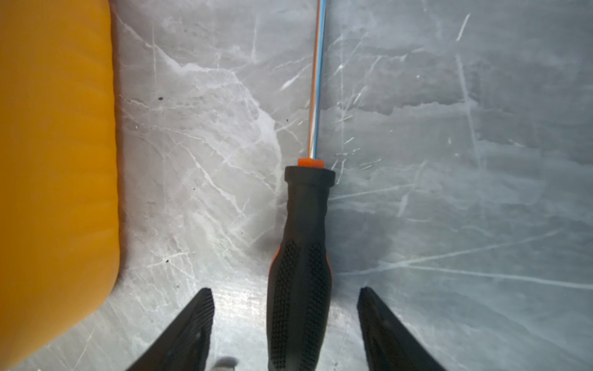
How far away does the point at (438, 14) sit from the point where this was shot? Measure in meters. 0.102 m
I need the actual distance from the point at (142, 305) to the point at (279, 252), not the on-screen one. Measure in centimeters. 11.3 cm
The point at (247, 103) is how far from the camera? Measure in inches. 4.8 in
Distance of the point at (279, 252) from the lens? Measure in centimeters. 10.1 cm
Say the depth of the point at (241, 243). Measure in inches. 4.9 in
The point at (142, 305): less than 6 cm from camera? no
